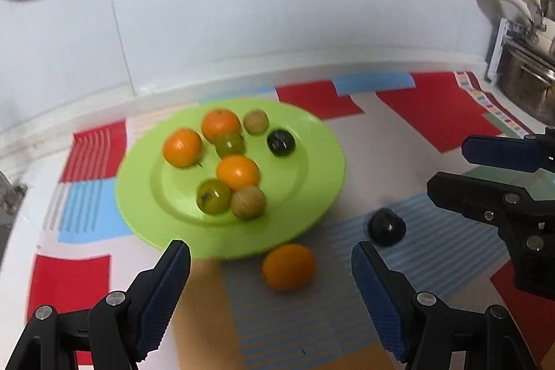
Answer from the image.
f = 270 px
The physical width of the orange at 288,266 comes out to three centimetres.
The actual distance between the green plate at 310,157 and the mat at 319,361 is close to eighteen centimetres.
Going straight from the orange at 288,266 to the dark plum at 386,226 covers eight centimetres.
